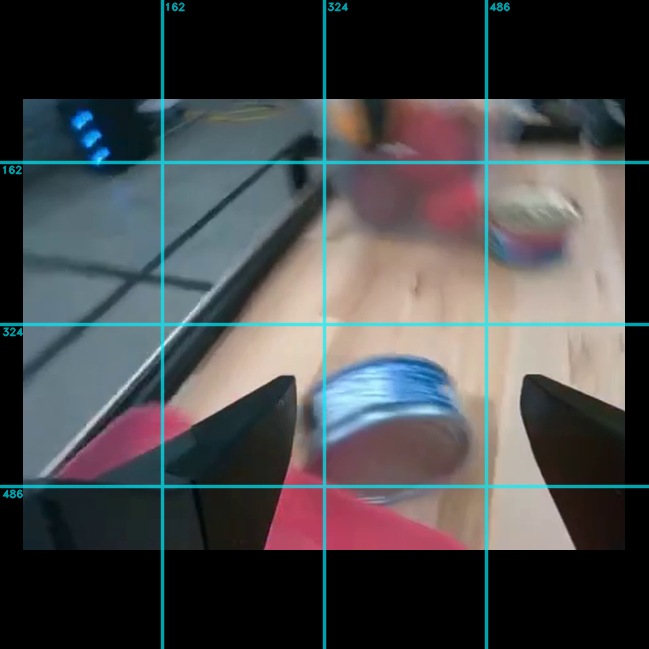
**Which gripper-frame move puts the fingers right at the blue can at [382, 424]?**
8 millimeters to the left, 51 millimeters down and 62 millimeters forward, relative to the hand.

